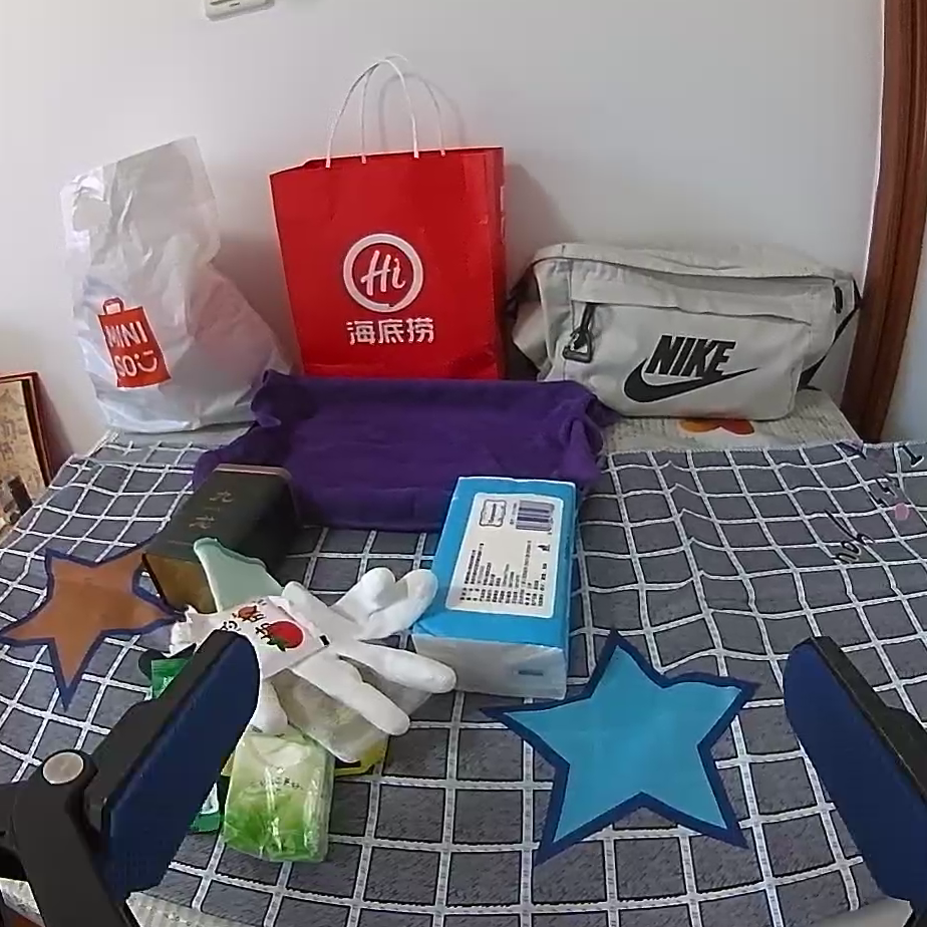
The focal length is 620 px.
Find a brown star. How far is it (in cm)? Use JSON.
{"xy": [88, 603], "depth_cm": 41.2}
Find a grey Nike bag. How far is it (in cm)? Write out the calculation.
Pixel: (668, 331)
Edges: (682, 415), (686, 251)
Size in the image = √((686 − 682)² + (415 − 251)²) = 164 px
Actual size ≈ 17.5 cm
Depth = focal length × actual size / size in the image = 620 × 17.5 / 164 = 66.2 cm
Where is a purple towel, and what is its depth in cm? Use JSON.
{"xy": [372, 453], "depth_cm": 59.5}
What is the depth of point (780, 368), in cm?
62.0
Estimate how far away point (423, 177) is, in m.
0.551
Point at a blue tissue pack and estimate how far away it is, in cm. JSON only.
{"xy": [496, 621], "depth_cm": 34.8}
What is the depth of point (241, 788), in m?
0.275
